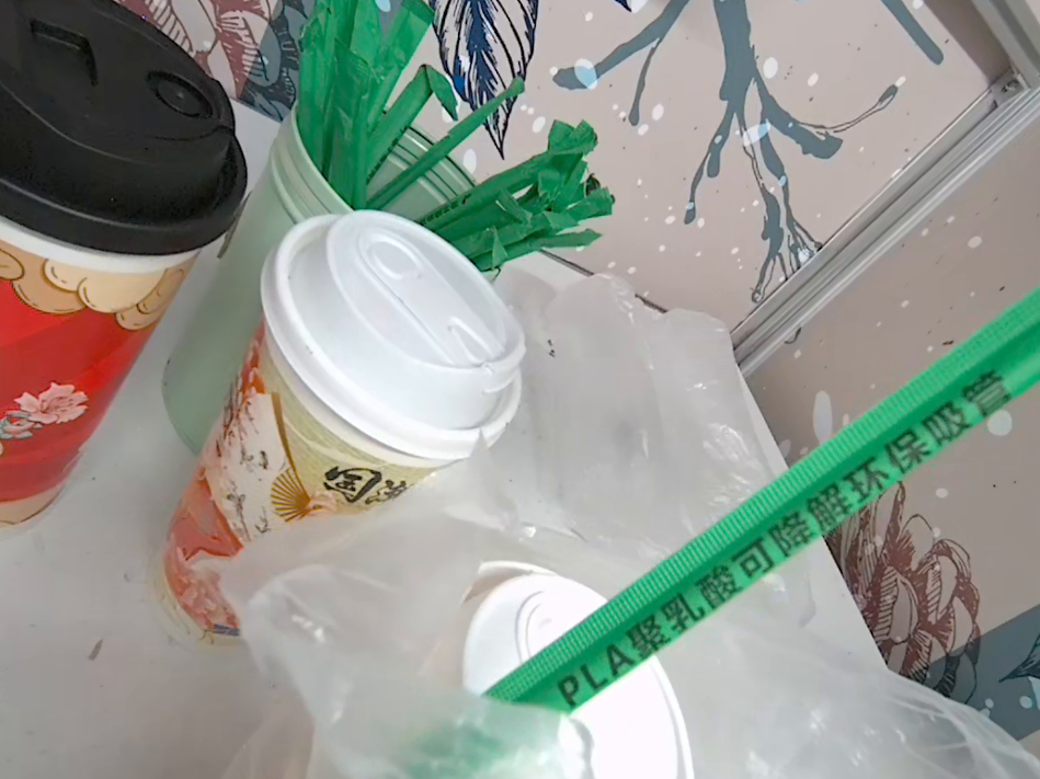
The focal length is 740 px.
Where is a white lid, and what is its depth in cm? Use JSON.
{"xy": [396, 333], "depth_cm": 21.3}
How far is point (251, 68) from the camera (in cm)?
59.0
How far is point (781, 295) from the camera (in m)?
0.94
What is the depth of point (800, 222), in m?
0.87
